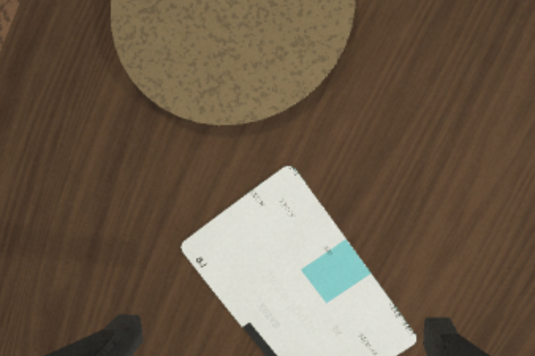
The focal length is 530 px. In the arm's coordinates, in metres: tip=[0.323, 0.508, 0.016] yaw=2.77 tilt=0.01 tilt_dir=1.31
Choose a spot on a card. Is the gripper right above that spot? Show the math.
Card: pixel (298, 287)
Spot straight below the gripper: (292, 279)
Error right in the picture: about 0.001 m
Error up in the picture: about -0.004 m
Picture right, in the arm's axes = (cos(yaw), sin(yaw)) = (cos(2.77), sin(2.77)) = (-0.932, 0.363)
Picture up, in the arm's axes = (-sin(yaw), cos(yaw)) = (-0.363, -0.932)
Move = error right * picture right + error up * picture up = 0.001 * (-0.932, 0.363) + (-0.004) * (-0.363, -0.932) = (0.001, 0.004) m
New position = tip + move = (0.323, 0.508) + (0.001, 0.004) = (0.324, 0.512) m
Length of the move = sqrt(0.001^2 + 0.004^2) = 0.004 m
Lined up (within 0.02 m)? 0.004 < 0.02, so yes
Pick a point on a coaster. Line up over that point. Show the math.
Coaster: pixel (233, 5)
Spot straight below the gripper: (292, 279)
Error right in the picture: about -0.020 m
Error up in the picture: about 0.101 m
Picture right, in the arm's axes = (cos(yaw), sin(yaw)) = (cos(2.77), sin(2.77)) = (-0.932, 0.363)
Picture up, in the arm's axes = (-sin(yaw), cos(yaw)) = (-0.363, -0.932)
Move = error right * picture right + error up * picture up = -0.020 * (-0.932, 0.363) + 0.101 * (-0.363, -0.932) = (-0.018, -0.101) m
New position = tip + move = (0.323, 0.508) + (-0.018, -0.101) = (0.305, 0.407) m
Length of the move = sqrt((-0.018)^2 + (-0.101)^2) = 0.103 m
Lined up before the move (within 0.02 m)? 0.103 >= 0.02, so no
